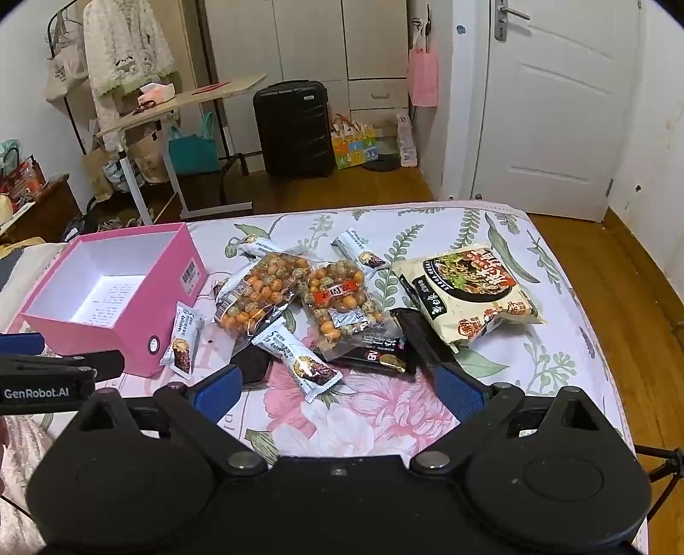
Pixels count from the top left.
depth reading for pixel (563, 372) = 32 cm
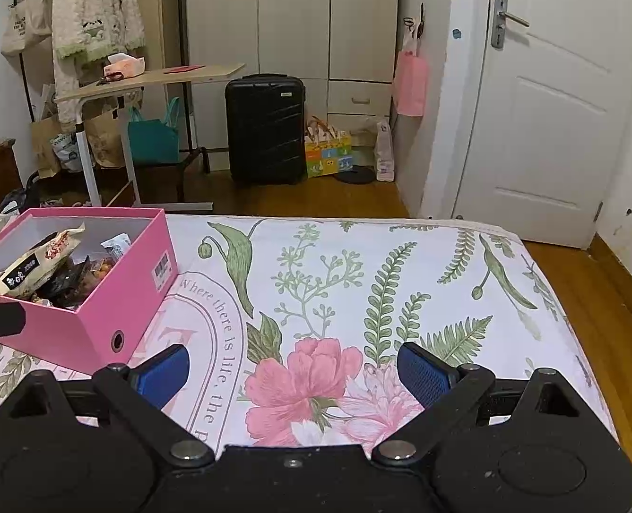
depth reading for pixel (575, 133) = 114 cm
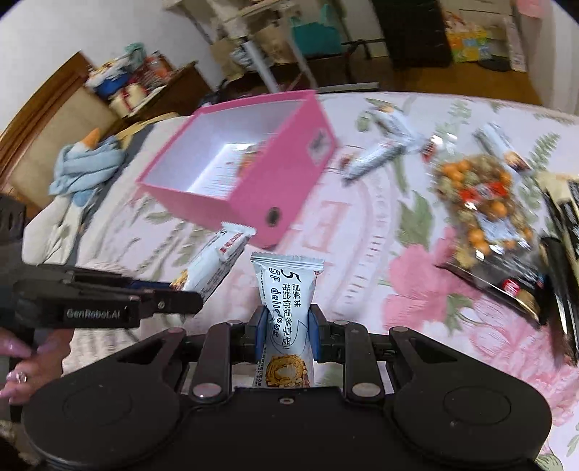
depth reading for pixel (420, 99) = 38 cm
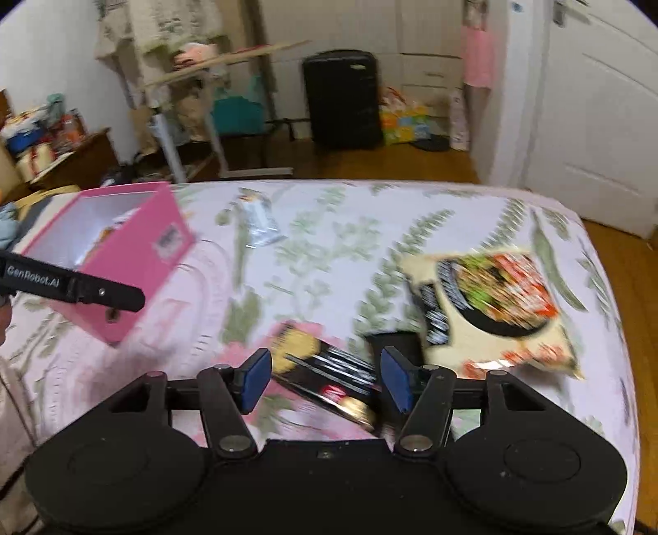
depth reading for pixel (517, 208) = 39 cm
